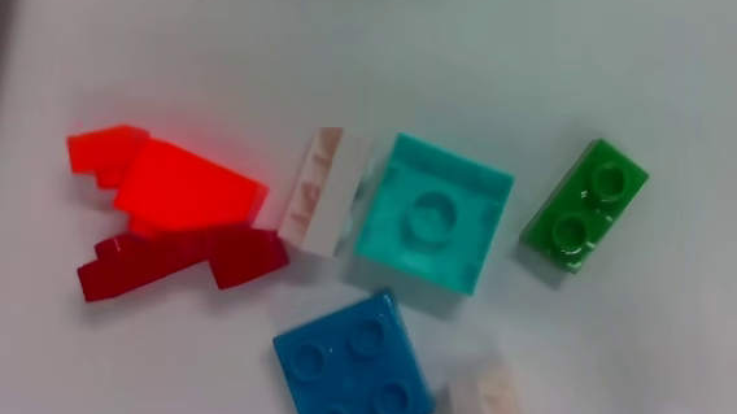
To end up at the green block seen at <585, 204>, should the teal block seen at <432, 212> be nudged left or right?

right

Toward the green block seen at <585, 204>: must the blue block seen at <353, 367> shift left or right in the frame?

right

Is the green block seen at <585, 204> less wide than 3 centimetres? (Y/N)

Y

